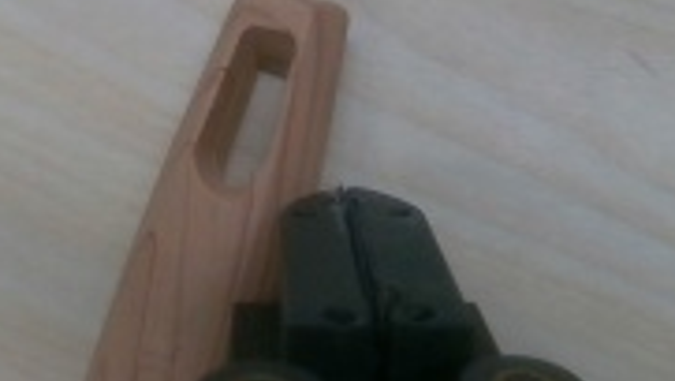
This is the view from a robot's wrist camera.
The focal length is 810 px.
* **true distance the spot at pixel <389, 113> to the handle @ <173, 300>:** 0.049 m.
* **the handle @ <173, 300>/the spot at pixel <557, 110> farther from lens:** The spot at pixel <557, 110>.
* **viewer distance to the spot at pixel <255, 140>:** 0.111 m.
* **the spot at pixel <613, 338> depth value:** 0.123 m.
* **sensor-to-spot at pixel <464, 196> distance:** 0.124 m.
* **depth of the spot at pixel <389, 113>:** 0.124 m.
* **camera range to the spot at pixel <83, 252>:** 0.124 m.
